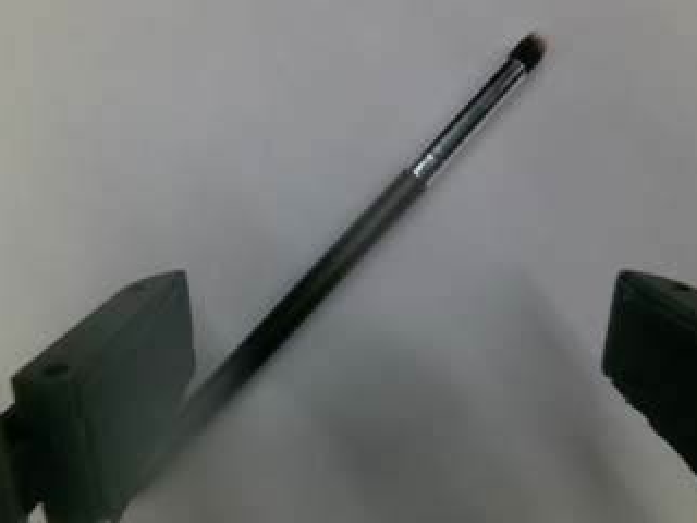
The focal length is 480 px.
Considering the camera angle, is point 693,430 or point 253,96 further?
point 253,96

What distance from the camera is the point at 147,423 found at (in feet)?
0.24

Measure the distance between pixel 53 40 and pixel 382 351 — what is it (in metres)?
0.12

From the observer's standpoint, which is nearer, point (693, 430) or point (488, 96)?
point (693, 430)

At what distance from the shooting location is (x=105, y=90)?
125 mm

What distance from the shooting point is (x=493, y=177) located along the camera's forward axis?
12.1 centimetres

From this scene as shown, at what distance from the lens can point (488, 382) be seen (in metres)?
0.12

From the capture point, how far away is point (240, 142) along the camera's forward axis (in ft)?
0.40

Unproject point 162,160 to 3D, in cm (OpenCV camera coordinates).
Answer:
(-4.8, -2.6, 12.3)

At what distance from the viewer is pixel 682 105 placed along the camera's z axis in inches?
4.85

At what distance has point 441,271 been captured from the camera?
4.65 inches

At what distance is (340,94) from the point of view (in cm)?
12.4

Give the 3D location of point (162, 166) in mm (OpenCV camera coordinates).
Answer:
(-48, -24, 122)

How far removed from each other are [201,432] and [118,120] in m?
0.08

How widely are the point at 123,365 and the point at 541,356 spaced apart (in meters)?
0.09

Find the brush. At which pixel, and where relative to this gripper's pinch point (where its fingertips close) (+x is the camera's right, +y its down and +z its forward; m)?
(373, 223), offset (-0.004, -0.016, 0.006)

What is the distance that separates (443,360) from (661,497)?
6.0 centimetres
